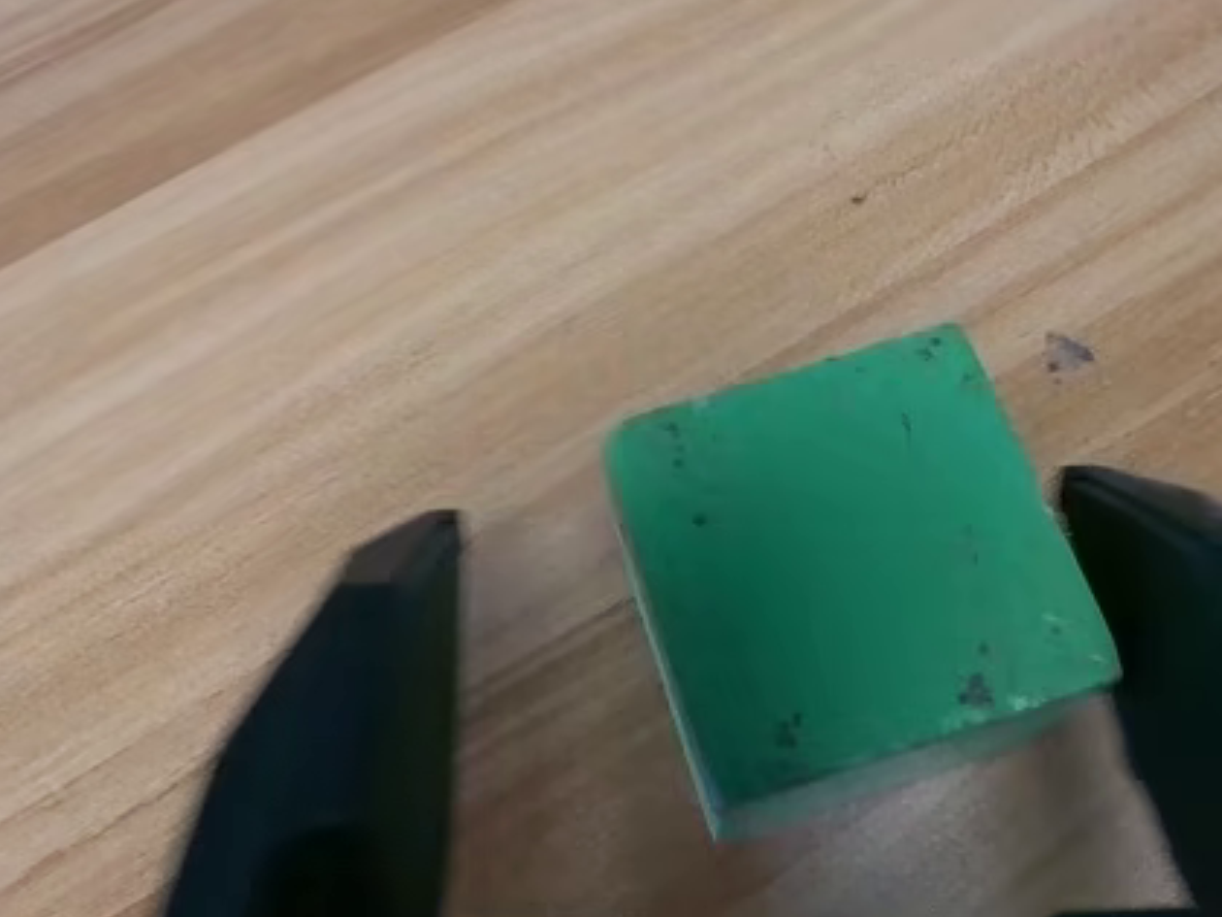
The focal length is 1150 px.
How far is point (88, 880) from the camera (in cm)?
14.2
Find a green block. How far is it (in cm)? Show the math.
Pixel: (865, 595)
Endpoints: (654, 637), (1046, 507)
Span in the image = √((1046 − 654)² + (637 − 507)²) = 413 px
Physical span ≈ 4.0 cm
Distance = focal length × physical span ÷ span in the image = 1150 × 4.0 ÷ 413 = 11.1 cm
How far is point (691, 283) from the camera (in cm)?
17.0
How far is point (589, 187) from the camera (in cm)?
17.8
